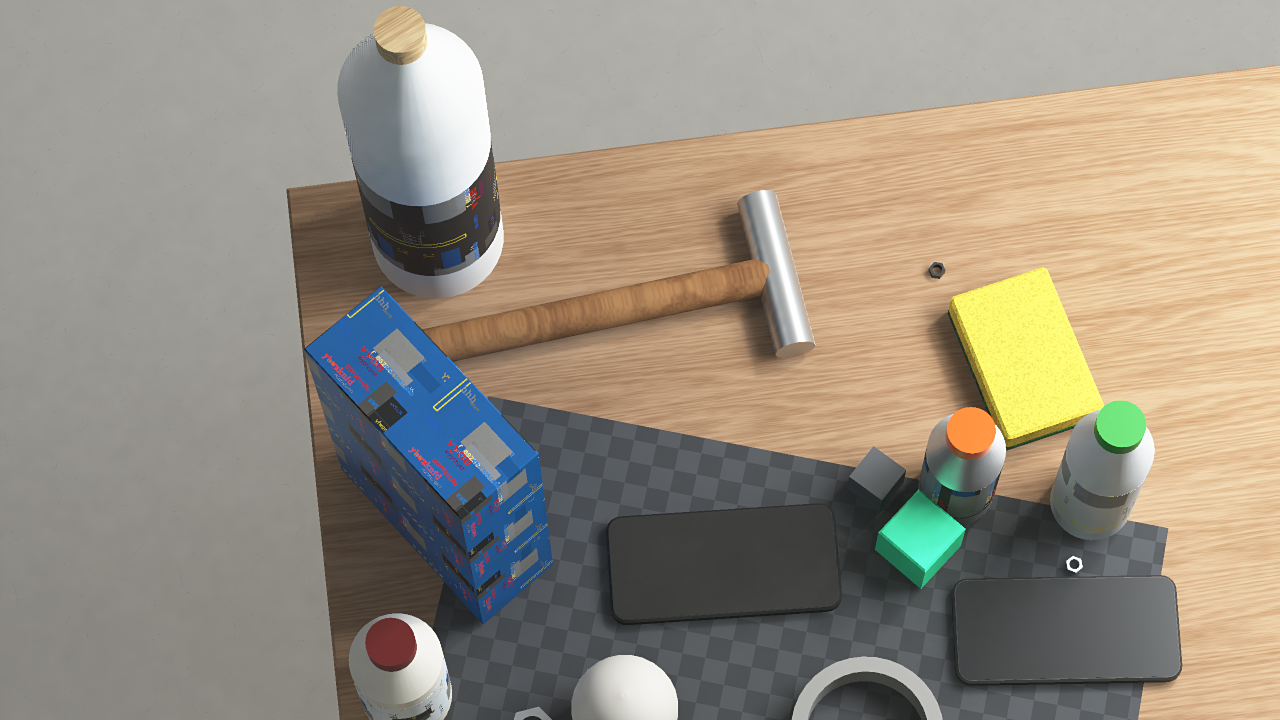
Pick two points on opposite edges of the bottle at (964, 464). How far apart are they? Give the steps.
True size ≈ 4.8 cm
Edge pixels: (925, 453), (999, 475)
Size in the image = sqrt((999 - 925)^2 + (475 - 453)^2) = 77 px
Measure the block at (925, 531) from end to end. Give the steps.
True size ≈ 4.7 cm
Edge pixels: (895, 565), (944, 511)
Size in the image = sqrt((944 - 895)^2 + (565 - 511)^2) = 73 px
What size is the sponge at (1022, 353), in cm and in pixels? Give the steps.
True size ≈ 10.9 cm
Edge pixels: (994, 283), (1056, 433)
Size in the image = sqrt((1056 - 994)^2 + (433 - 283)^2) = 162 px
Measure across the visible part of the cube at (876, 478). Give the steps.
True size ≈ 3.2 cm
Edge pixels: (861, 499), (891, 459)
Size in the image = sqrt((891 - 861)^2 + (499 - 459)^2) = 50 px
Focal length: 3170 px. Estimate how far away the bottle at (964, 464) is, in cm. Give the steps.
Depth = focal length * true size / size in the image = 3170 * 4.8 / 77 = 197.6 cm
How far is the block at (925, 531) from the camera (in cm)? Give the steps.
Depth = focal length * true size / size in the image = 3170 * 4.7 / 73 = 204.1 cm
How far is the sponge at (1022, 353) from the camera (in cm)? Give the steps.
Depth = focal length * true size / size in the image = 3170 * 10.9 / 162 = 213.3 cm
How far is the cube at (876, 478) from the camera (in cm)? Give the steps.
Depth = focal length * true size / size in the image = 3170 * 3.2 / 50 = 202.9 cm
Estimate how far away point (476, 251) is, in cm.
206.0
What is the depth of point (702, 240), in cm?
212.0
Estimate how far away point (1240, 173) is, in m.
2.132
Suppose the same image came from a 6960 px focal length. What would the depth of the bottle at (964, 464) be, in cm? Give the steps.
Depth = focal length * true size / size in the image = 6960 * 4.8 / 77 = 433.9 cm
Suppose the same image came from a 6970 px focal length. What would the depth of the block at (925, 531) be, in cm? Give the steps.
Depth = focal length * true size / size in the image = 6970 * 4.7 / 73 = 448.8 cm
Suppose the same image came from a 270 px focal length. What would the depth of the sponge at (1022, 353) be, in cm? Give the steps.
Depth = focal length * true size / size in the image = 270 * 10.9 / 162 = 18.2 cm
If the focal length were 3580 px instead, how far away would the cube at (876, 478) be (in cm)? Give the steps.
Depth = focal length * true size / size in the image = 3580 * 3.2 / 50 = 229.1 cm
